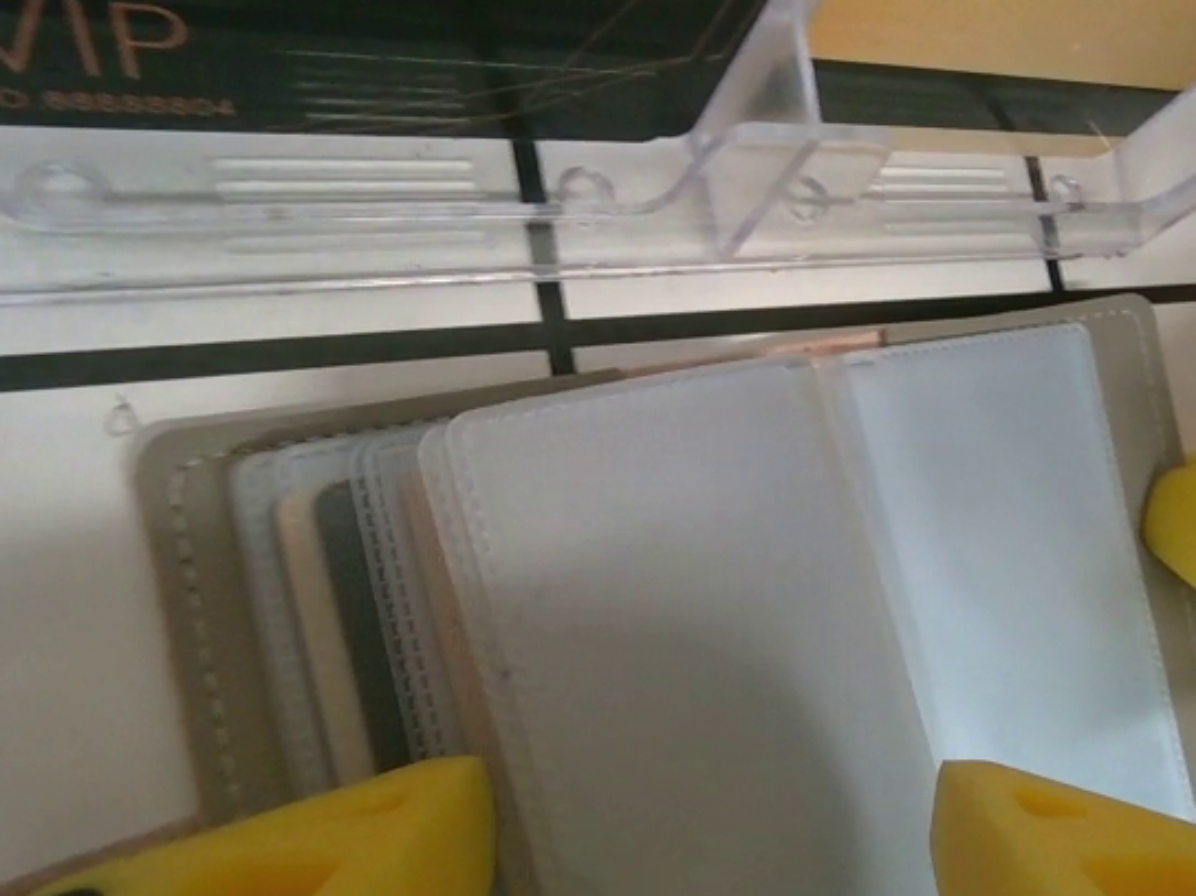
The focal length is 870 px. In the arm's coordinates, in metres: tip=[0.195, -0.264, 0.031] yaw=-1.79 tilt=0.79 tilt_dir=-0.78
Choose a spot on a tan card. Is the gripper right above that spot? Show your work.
Tan card: at (1038, 5)
Going straight down, the gripper lands at: (681, 789)
Error right in the image ≈ 0.045 m
Error up in the image ≈ 0.104 m
Image right, in the arm's axes = (cos(yaw), sin(yaw)) = (cos(-1.79), sin(-1.79)) = (-0.217, -0.976)
Image up, in the arm's axes = (-sin(yaw), cos(yaw)) = (0.976, -0.217)
Move = error right * image right + error up * image up = 0.045 * (-0.217, -0.976) + 0.104 * (0.976, -0.217) = (0.092, -0.066) m
Target = tip + move = (0.195, -0.264) + (0.092, -0.066) = (0.287, -0.330) m
Distance to move = sqrt(0.092^2 + (-0.066)^2) = 0.113 m
Lined up (within 0.02 m)? 0.113 >= 0.02, so no
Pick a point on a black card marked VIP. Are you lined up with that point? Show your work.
Black card marked VIP: at (265, 36)
Going straight down, the gripper lands at: (681, 789)
Error right in the image ≈ -0.049 m
Error up in the image ≈ 0.079 m
Image right, in the arm's axes = (cos(yaw), sin(yaw)) = (cos(-1.79), sin(-1.79)) = (-0.217, -0.976)
Image up, in the arm's axes = (-sin(yaw), cos(yaw)) = (0.976, -0.217)
Move = error right * image right + error up * image up = -0.049 * (-0.217, -0.976) + 0.079 * (0.976, -0.217) = (0.088, 0.031) m
Target = tip + move = (0.195, -0.264) + (0.088, 0.031) = (0.283, -0.233) m
Distance to move = sqrt(0.088^2 + 0.031^2) = 0.093 m
Lined up (within 0.02 m)? 0.093 >= 0.02, so no
